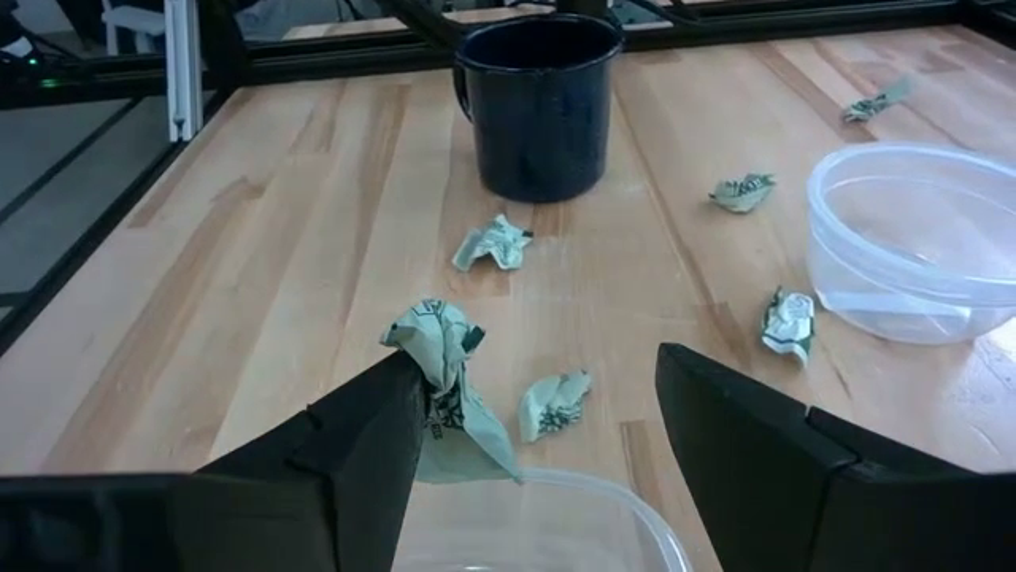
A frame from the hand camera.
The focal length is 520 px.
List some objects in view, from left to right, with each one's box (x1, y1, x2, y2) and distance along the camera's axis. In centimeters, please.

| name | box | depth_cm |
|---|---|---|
| crumpled paper | [381, 299, 519, 483] | 11.3 |
| clear plastic container | [394, 469, 691, 572] | 19.4 |
| crumpled paper | [452, 214, 533, 272] | 29.7 |
| dark blue mug | [454, 14, 624, 202] | 28.3 |
| crumpled paper | [519, 370, 592, 443] | 21.8 |
| crumpled paper | [710, 173, 775, 214] | 30.9 |
| crumpled paper | [762, 288, 814, 365] | 23.8 |
| clear plastic container | [808, 143, 1016, 345] | 27.6 |
| crumpled paper | [843, 76, 910, 122] | 38.2 |

